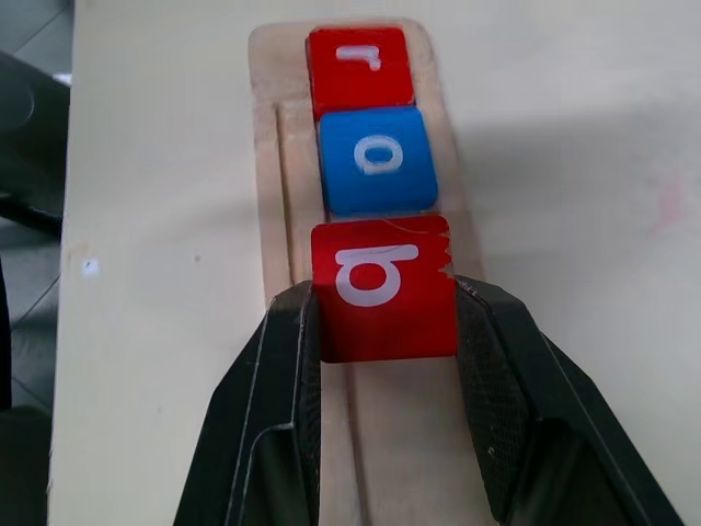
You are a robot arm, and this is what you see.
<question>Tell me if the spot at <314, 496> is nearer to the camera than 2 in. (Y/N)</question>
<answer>N</answer>
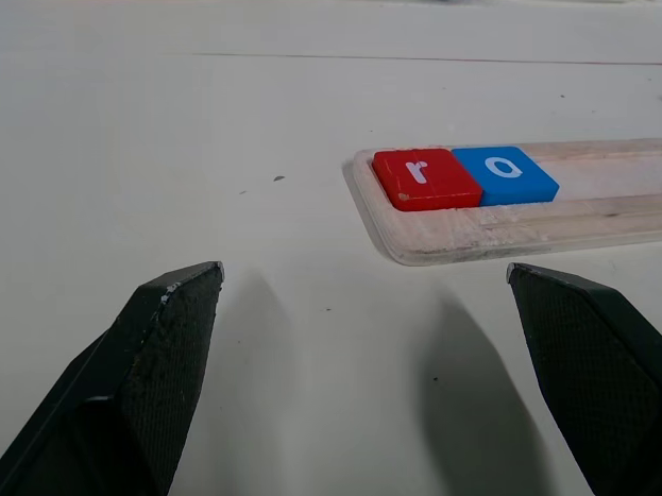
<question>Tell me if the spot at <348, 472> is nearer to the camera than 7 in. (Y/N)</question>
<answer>Y</answer>
